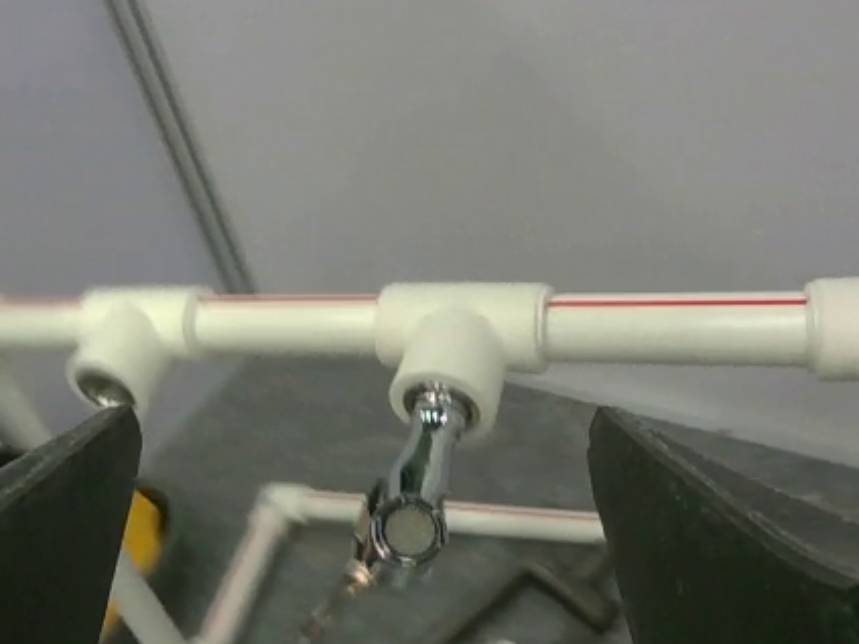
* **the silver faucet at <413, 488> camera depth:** 248 mm
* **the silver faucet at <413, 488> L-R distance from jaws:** 15 mm right
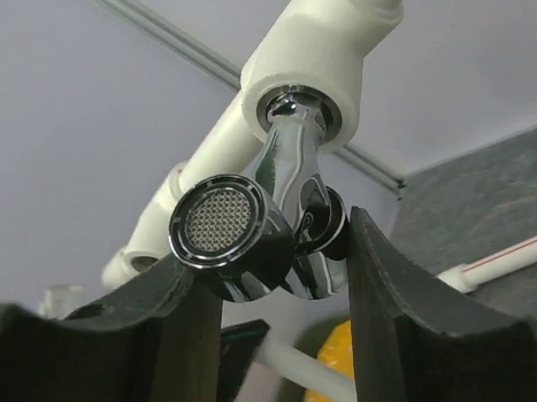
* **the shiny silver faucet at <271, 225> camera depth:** 95 mm
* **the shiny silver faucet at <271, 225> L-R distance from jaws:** 3 mm left
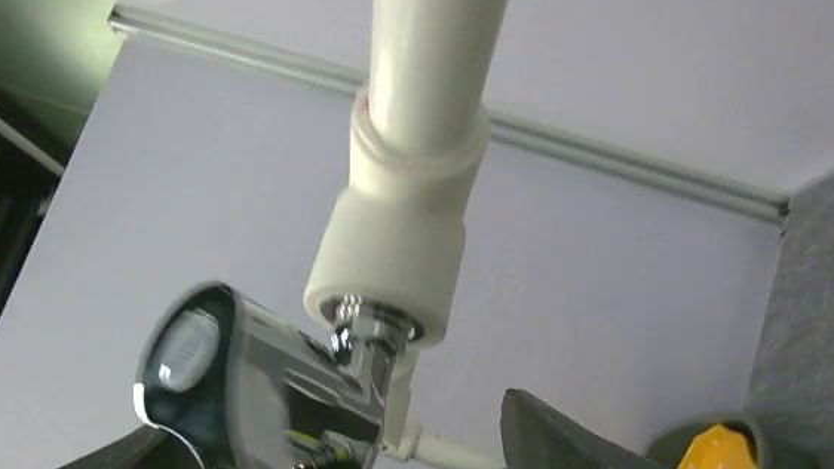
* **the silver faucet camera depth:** 108 mm
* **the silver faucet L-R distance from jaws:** 16 mm left
